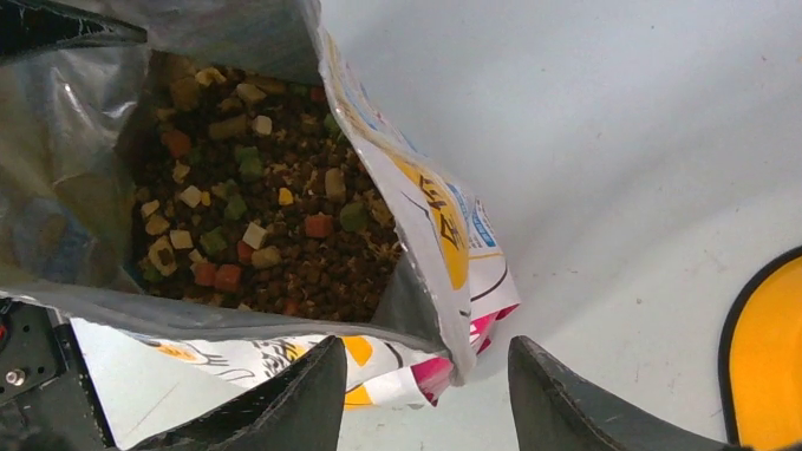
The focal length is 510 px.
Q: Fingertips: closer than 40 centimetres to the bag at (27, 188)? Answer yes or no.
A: Yes.
